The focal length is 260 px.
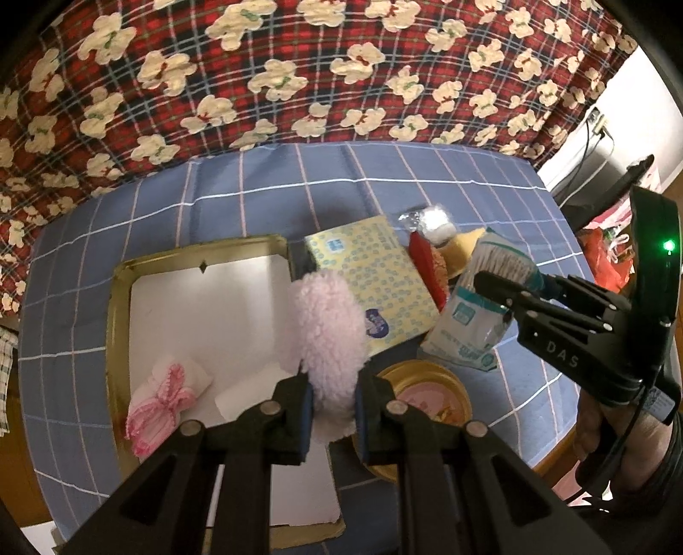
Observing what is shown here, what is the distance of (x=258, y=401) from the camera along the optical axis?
0.196m

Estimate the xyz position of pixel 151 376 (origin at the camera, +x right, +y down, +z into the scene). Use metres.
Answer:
(-0.162, 0.075, 0.181)

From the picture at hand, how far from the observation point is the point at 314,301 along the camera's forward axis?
108 mm

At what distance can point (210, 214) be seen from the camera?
0.299m

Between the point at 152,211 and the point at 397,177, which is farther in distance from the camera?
the point at 397,177

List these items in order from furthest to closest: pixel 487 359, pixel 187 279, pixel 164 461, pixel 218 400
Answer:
pixel 187 279
pixel 218 400
pixel 487 359
pixel 164 461

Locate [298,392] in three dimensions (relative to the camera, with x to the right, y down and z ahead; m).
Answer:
(-0.012, 0.035, 0.086)

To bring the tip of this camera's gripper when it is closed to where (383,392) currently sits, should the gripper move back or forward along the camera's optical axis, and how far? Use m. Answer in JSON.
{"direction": "back", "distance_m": 0.043}

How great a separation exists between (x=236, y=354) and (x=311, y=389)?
0.167 metres

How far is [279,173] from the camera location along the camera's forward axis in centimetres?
34.1

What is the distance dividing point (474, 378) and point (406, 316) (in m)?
0.136

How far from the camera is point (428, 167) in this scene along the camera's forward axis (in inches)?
15.75

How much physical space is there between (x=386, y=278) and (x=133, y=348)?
0.900 feet

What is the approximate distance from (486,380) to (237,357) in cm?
28.4

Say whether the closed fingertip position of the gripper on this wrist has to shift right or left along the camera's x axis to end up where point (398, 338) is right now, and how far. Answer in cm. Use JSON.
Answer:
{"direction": "right", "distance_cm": 5.6}

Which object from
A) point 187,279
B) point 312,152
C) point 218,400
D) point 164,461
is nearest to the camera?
point 164,461

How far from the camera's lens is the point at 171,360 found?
190 mm

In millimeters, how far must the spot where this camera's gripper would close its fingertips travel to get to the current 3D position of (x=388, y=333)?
99

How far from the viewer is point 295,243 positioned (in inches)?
11.76

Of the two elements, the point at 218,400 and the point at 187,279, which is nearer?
the point at 218,400

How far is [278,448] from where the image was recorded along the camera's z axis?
63 millimetres

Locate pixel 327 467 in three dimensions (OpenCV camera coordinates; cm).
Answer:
(-0.6, 16.4, 20.4)

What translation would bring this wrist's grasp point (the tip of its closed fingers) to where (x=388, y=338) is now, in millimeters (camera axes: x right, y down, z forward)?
(47, 5, 86)

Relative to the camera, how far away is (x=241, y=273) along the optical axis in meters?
0.266

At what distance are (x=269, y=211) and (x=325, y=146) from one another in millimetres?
166

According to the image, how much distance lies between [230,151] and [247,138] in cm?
3.6
